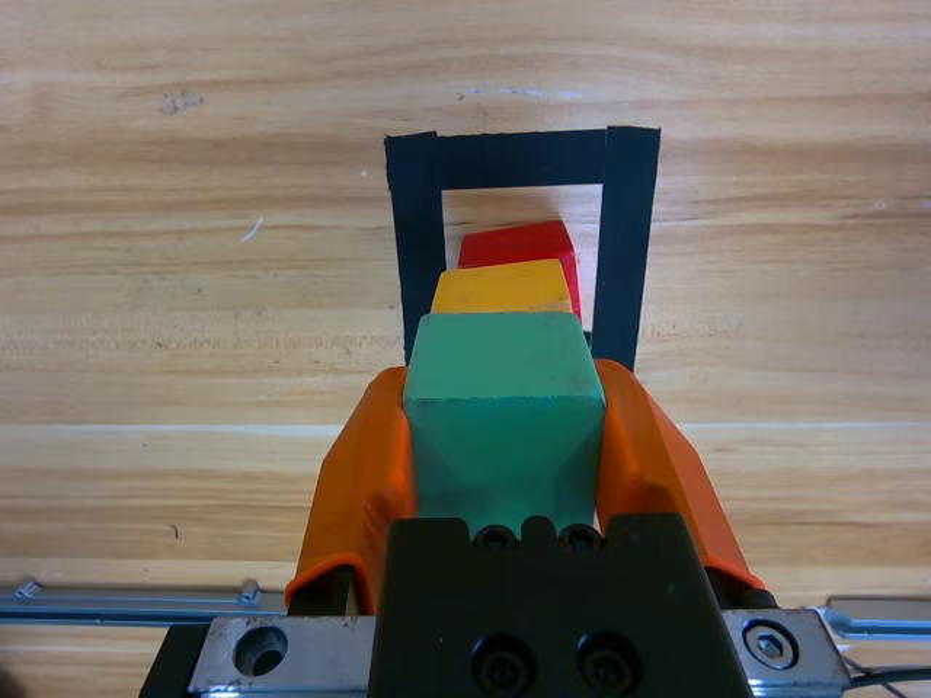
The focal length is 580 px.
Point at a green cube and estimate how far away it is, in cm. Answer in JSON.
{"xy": [501, 407], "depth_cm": 11.3}
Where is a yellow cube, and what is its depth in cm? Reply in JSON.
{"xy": [498, 290], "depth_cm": 17.2}
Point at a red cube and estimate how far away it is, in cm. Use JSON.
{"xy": [518, 245], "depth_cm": 21.2}
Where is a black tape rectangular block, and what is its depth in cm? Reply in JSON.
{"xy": [626, 218], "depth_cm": 22.5}
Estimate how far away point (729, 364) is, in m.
0.251
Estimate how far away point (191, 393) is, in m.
0.272
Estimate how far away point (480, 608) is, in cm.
6.7
